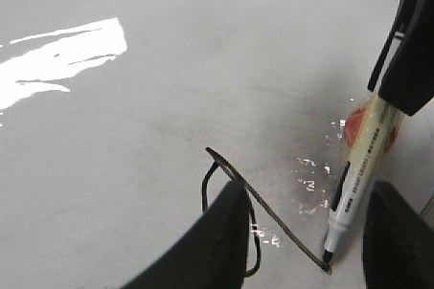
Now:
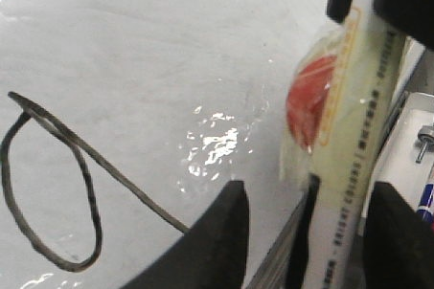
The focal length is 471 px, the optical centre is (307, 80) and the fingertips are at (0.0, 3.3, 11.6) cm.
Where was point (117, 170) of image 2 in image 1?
[270, 208]
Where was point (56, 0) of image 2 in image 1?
[232, 83]
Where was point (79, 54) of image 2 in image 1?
[246, 121]
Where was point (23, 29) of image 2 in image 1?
[213, 103]
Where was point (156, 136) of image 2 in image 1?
[294, 185]
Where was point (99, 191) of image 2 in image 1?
[259, 222]
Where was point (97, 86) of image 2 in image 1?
[257, 145]
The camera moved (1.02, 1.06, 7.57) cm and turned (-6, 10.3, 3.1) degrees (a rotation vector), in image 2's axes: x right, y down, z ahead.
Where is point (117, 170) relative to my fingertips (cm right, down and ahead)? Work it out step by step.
Match in image 1: (270, 208)
Lens distortion: small
Without the rotation = (270, 208) rotated by (6, -10.3, -3.1) degrees = (190, 163)
Disparity in x = 190 - 117 = 73 px
Pixels from centre = 190 - 307 = -117 px
Depth = (focal length * move right - pixels from centre * move ahead) / disparity = (471 * 1.02 - (-117) * 7.57) / 73 = (480.42 - (-885.69)) / 73 = 1366.11 / 73 = 18.7 cm
Right of the camera = (x - centre x) * depth / focal length = (117 - 307) * 18.7 / 471 = -7.5 cm
Down from the camera = (y - centre y) * depth / focal length = (170 - 80) * 18.7 / 471 = 3.6 cm
Offset = (right, down, depth) - fingertips = (-7.5, 3.6, 18.7) - (0.0, 3.3, 11.6) = (-7.5, 0.3, 7.1) cm
Is that point where the fingertips would close? no
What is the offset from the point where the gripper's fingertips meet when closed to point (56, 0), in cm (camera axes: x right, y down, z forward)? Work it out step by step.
Match in image 1: (232, 83)
Lens distortion: small
Without the rotation = (232, 83) rotated by (6, -10.3, -3.1) degrees = (140, 39)
Disparity in x = 140 - 56 = 84 px
Pixels from centre = 140 - 307 = -167 px
Depth = (focal length * move right - pixels from centre * move ahead) / disparity = (471 * 1.02 - (-167) * 7.57) / 84 = (480.42 - (-1264.19)) / 84 = 1744.61 / 84 = 20.8 cm
Right of the camera = (x - centre x) * depth / focal length = (56 - 307) * 20.8 / 471 = -11.1 cm
Down from the camera = (y - centre y) * depth / focal length = (0 - 80) * 20.8 / 471 = -3.5 cm
Offset = (right, down, depth) - fingertips = (-11.1, -3.5, 20.8) - (0.0, 3.3, 11.6) = (-11.1, -6.8, 9.2) cm
Is that point where the fingertips would close? no
